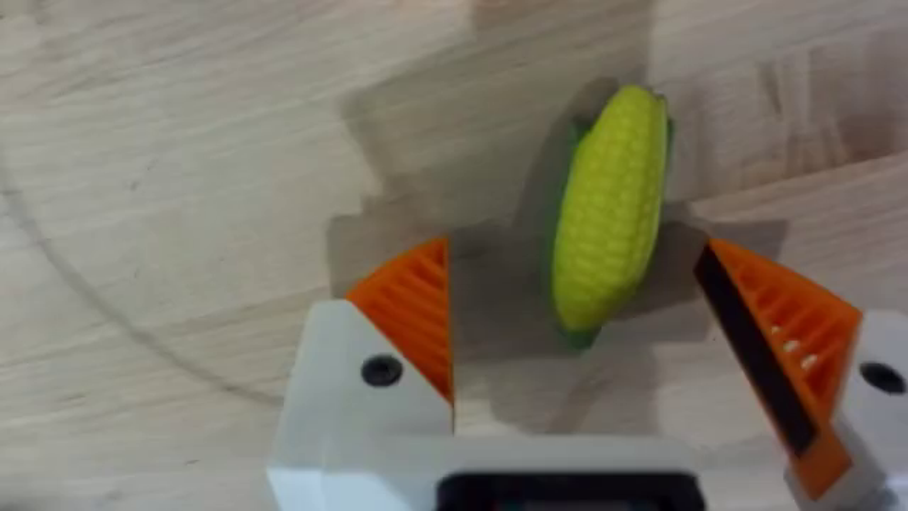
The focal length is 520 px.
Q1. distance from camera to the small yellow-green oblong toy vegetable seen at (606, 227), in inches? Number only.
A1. 6.3

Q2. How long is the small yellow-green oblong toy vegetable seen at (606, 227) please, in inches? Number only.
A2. 3.7

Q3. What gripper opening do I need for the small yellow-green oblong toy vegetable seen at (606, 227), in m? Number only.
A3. 0.030

